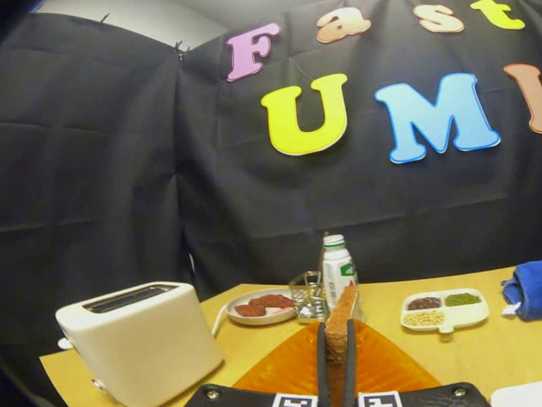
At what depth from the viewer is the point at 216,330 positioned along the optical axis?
509 millimetres

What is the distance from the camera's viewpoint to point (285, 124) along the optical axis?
3.006 ft

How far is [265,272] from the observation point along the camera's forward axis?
3.110 ft

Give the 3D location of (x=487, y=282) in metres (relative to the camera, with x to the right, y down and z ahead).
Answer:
(0.471, 0.204, 0.429)

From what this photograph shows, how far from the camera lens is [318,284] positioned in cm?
49.7

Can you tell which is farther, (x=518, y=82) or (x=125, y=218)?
(x=125, y=218)

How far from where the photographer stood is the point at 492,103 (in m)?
0.554

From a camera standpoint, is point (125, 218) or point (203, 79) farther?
point (203, 79)

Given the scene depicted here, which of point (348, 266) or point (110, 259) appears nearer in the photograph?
point (348, 266)

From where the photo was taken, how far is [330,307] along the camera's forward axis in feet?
1.473

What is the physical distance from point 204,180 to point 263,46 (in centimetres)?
71.9

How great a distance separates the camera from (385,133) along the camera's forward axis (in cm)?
73.8

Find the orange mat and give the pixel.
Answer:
(298, 366)

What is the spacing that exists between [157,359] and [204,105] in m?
1.140

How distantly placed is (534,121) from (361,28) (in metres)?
0.732

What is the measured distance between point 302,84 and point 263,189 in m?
0.460

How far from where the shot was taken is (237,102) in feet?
3.413

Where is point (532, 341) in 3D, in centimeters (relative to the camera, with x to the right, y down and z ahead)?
(34.3, 22.4, 18.2)
